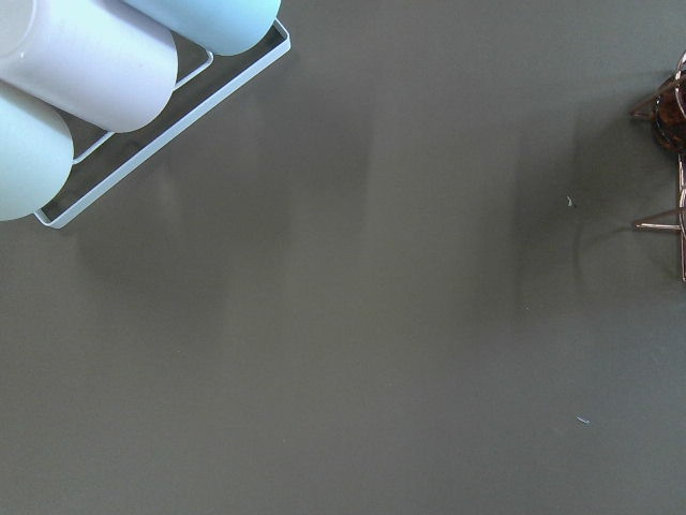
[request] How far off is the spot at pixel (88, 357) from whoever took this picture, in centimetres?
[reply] about 35.8 centimetres
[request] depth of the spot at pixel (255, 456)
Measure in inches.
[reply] about 14.0 inches
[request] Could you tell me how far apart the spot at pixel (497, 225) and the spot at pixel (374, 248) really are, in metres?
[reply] about 0.096 metres
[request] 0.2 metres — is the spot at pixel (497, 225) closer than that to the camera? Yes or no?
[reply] no
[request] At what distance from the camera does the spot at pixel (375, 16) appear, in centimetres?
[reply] about 39.3 centimetres
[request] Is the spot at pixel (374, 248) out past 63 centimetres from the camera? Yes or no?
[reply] no
